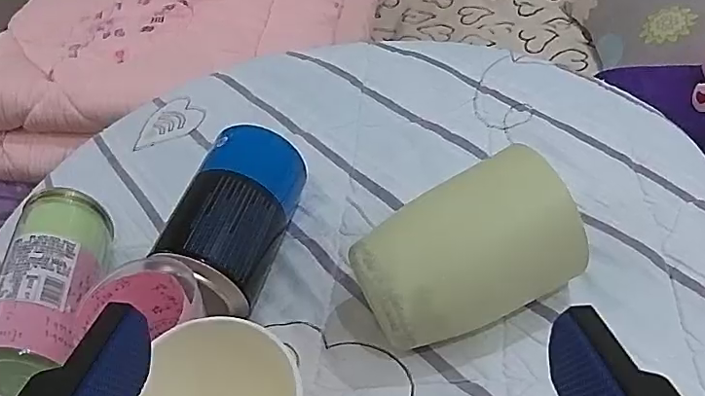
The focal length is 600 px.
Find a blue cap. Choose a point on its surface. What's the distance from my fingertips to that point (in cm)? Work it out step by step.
Where the fingertips would meet: at (351, 321), depth ~ 12.9 cm
Blue cap: at (257, 154), depth ~ 35.7 cm
Ahead = object depth - fingertip depth = 35.7 - 12.9 = 22.8 cm
Right of the fingertips ~ -5.4 cm
Down from the fingertips ~ -3.7 cm
Total distance = sqrt(ahead**2 + right**2 + down**2) = sqrt(22.8**2 + (-5.4)**2 + (-3.7)**2) = 23.7 cm
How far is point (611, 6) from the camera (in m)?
1.160
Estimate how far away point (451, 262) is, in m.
0.268
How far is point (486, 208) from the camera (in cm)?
27.5
